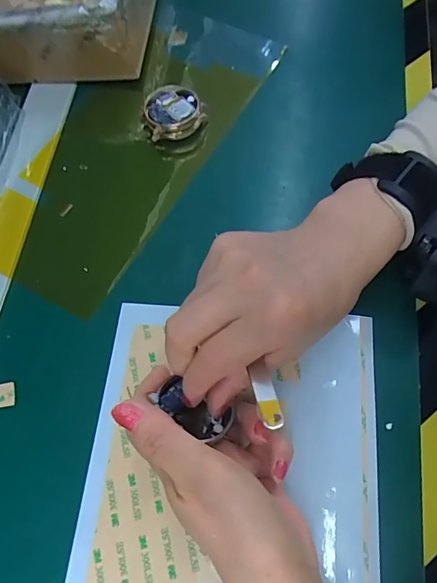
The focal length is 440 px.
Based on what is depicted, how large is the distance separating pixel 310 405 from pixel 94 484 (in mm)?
138

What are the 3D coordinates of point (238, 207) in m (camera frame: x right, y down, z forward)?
(0.015, -0.062, 0.334)

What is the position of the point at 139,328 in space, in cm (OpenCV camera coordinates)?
(-5.3, 2.5, 29.7)

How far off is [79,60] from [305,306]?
30.2 cm

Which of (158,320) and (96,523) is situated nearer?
(96,523)

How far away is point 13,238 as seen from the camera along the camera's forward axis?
0.336 meters

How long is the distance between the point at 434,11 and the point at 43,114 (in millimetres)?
586

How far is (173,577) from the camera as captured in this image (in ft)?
0.752

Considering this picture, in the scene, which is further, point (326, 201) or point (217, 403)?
point (326, 201)

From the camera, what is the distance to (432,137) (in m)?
0.265

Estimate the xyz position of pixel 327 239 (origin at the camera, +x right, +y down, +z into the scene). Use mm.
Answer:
(58, -27, 234)

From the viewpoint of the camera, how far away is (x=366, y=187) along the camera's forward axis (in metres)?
0.254

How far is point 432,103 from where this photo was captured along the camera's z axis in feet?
0.906

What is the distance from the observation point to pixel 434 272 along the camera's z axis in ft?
0.805

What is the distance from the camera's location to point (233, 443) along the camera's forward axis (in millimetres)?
242

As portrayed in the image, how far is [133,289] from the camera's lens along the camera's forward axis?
312 millimetres

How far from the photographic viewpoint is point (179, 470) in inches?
7.20

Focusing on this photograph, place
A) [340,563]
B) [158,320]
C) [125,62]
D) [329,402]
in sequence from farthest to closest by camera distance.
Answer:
[125,62], [158,320], [329,402], [340,563]

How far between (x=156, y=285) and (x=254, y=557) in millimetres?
190

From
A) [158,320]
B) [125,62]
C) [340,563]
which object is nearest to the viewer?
[340,563]

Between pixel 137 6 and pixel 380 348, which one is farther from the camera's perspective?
pixel 137 6

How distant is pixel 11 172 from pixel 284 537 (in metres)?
0.330

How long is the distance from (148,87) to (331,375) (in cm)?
29.7
